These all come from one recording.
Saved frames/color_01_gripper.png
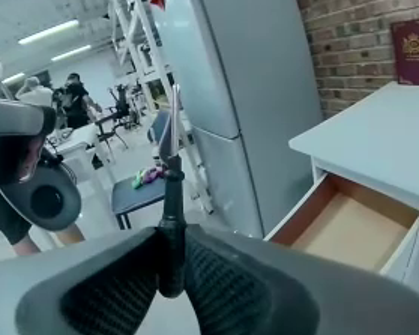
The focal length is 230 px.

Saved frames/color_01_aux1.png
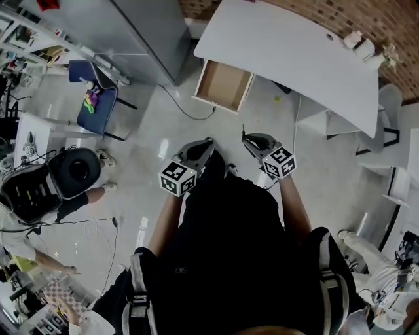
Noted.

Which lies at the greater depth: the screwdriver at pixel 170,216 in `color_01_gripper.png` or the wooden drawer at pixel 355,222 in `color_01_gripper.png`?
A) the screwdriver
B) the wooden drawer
B)
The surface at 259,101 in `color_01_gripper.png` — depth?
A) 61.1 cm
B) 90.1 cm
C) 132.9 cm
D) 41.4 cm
B)
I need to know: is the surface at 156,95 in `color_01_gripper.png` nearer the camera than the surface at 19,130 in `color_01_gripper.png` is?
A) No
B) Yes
A)
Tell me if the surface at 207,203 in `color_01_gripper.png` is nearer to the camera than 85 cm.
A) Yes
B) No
B)
